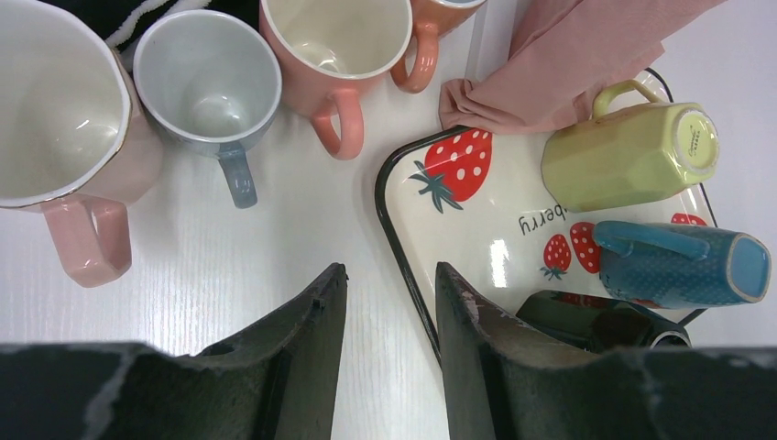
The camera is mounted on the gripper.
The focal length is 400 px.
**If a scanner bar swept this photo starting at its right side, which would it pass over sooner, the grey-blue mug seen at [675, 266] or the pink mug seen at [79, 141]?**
The grey-blue mug

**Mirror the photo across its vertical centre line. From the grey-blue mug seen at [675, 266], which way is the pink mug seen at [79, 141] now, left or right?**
Right

